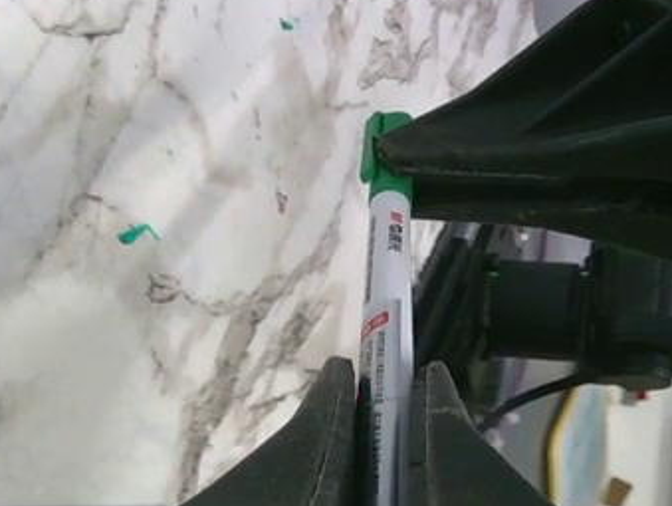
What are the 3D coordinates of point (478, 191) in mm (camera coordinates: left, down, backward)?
(-36, -15, -193)

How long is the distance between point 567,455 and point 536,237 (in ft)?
0.976

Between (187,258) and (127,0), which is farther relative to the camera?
(187,258)

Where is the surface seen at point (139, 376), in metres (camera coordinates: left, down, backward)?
(0.052, 0.033, -0.215)

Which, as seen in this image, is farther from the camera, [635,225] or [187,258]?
[187,258]

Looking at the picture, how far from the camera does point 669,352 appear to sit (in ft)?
1.322

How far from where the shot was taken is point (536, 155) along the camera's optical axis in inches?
7.09

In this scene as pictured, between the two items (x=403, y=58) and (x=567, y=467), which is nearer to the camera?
(x=403, y=58)

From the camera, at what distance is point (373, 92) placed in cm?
34.5

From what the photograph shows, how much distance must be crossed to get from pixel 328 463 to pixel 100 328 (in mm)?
122

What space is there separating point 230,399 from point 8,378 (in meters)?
0.088

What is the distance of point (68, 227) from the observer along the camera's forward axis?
191 millimetres

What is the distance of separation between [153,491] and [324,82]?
162 millimetres

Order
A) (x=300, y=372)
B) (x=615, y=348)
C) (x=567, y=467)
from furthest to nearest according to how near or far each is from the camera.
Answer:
1. (x=567, y=467)
2. (x=615, y=348)
3. (x=300, y=372)

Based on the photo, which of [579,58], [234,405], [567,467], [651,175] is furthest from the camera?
[567,467]

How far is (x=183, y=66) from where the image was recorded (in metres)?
0.226

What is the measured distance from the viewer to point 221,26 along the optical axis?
242mm

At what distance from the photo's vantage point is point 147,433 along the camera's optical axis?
21.9cm

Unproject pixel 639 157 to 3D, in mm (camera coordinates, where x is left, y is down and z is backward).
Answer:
(-68, -22, -169)

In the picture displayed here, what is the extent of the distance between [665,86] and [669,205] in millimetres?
32

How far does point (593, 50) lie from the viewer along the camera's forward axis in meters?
0.203

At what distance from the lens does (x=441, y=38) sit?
42.1 centimetres

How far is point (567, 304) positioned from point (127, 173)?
1.026 feet
